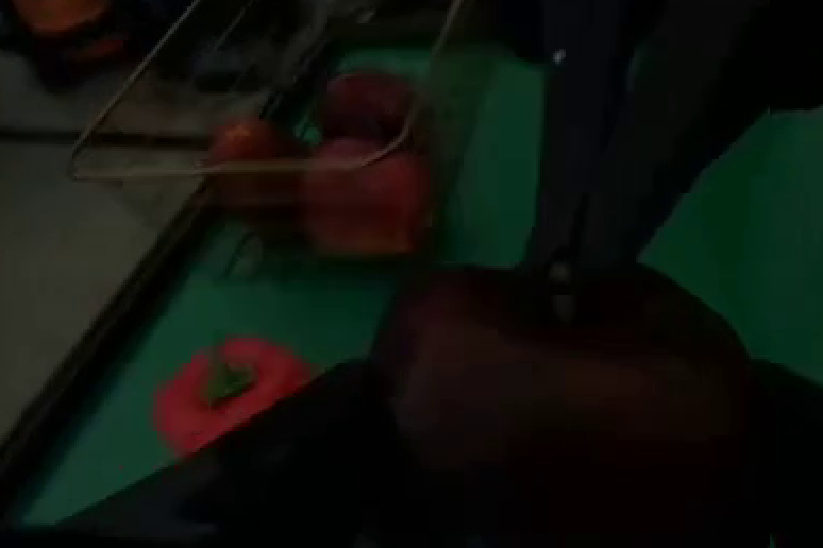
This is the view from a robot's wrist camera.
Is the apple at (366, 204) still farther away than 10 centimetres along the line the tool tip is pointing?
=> yes
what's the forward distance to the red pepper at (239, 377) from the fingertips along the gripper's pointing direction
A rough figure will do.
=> 0.19 metres
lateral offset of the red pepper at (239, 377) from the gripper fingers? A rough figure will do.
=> left by 0.14 metres
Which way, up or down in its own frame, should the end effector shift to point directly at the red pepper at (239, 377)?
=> down
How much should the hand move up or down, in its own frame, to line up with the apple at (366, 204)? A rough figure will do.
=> down by 0.05 metres
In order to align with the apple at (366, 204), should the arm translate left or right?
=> left
